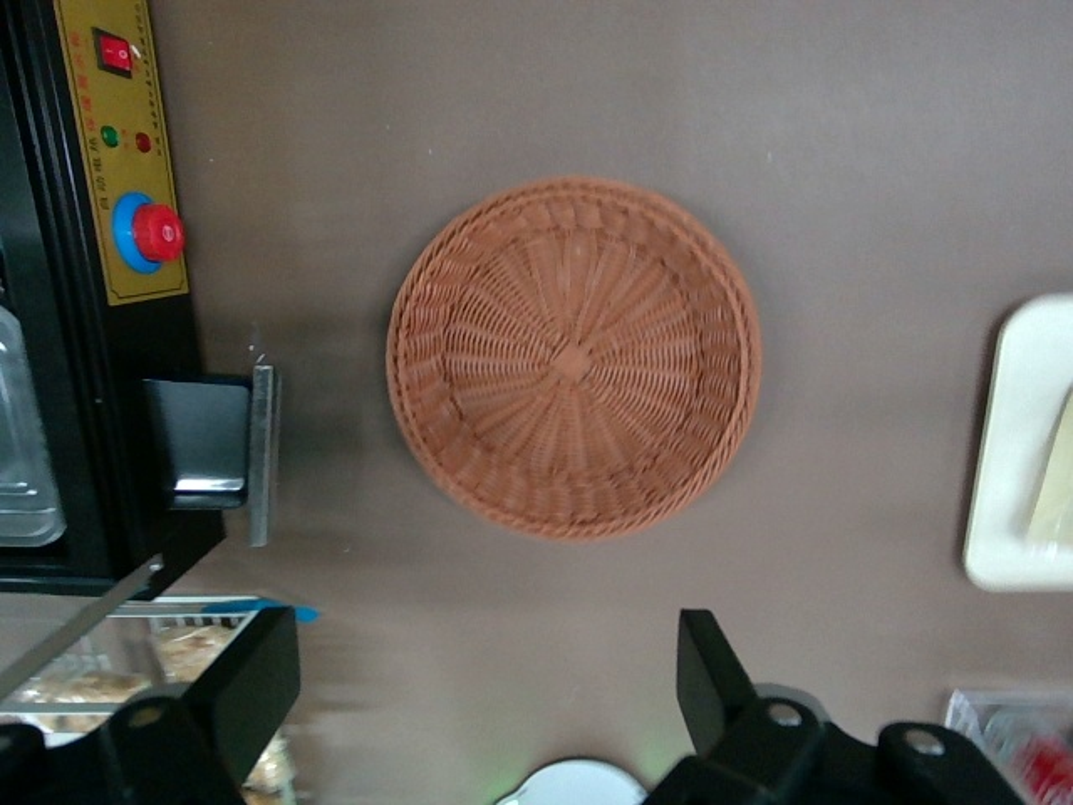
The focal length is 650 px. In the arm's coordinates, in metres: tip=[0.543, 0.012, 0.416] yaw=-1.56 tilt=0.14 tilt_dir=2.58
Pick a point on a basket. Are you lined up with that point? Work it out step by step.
Basket: pixel (574, 356)
Going straight down, the gripper lands at: (559, 339)
Gap right in the image: about 0.012 m
Gap up in the image: about -0.014 m
Image right, in the arm's axes = (cos(yaw), sin(yaw)) = (cos(-1.56), sin(-1.56)) = (0.011, -1.000)
Image up, in the arm's axes = (-sin(yaw), cos(yaw)) = (1.000, 0.011)
Move = gap right * image right + gap up * image up = 0.012 * (0.011, -1.000) + (-0.014) * (1.000, 0.011) = (-0.014, -0.012) m
Target = tip + move = (0.543, 0.012) + (-0.014, -0.012) = (0.529, 0.000) m
Distance to move = sqrt((-0.014)^2 + (-0.012)^2) = 0.018 m
Lined up (within 0.02 m)? 0.018 < 0.02, so yes
